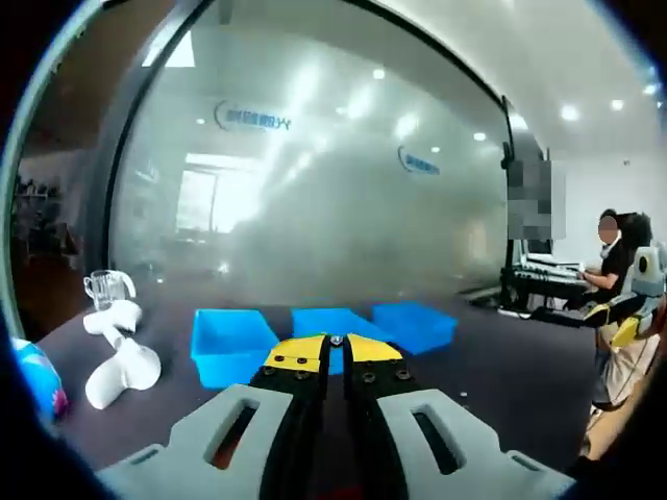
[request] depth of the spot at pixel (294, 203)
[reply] Somewhere near 60.6 cm.
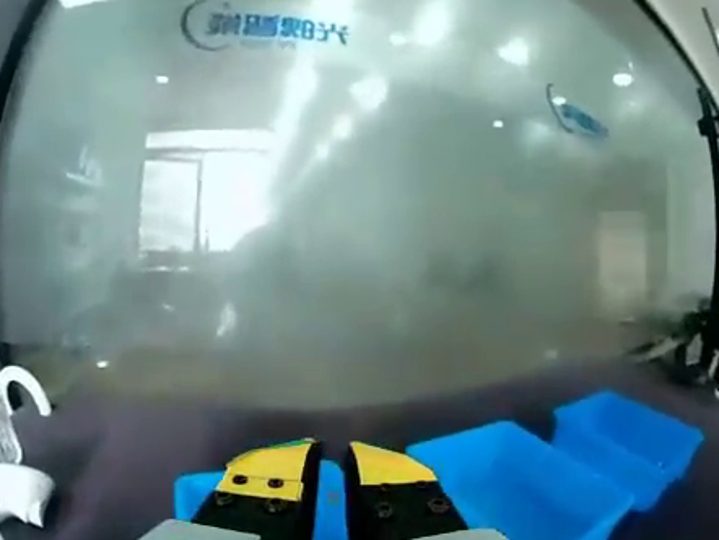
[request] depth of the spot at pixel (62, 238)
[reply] Somewhere near 31.9 cm.
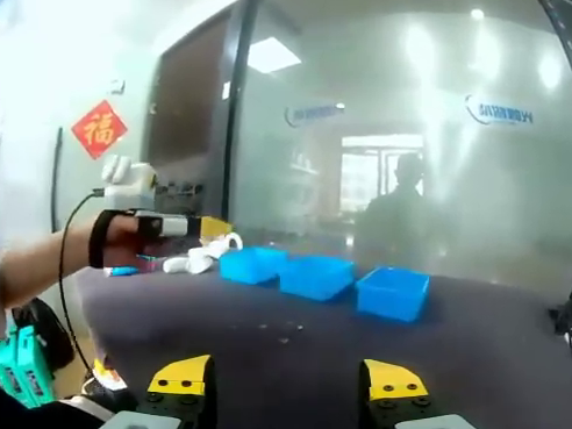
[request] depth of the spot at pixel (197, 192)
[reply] Somewhere near 129.5 cm.
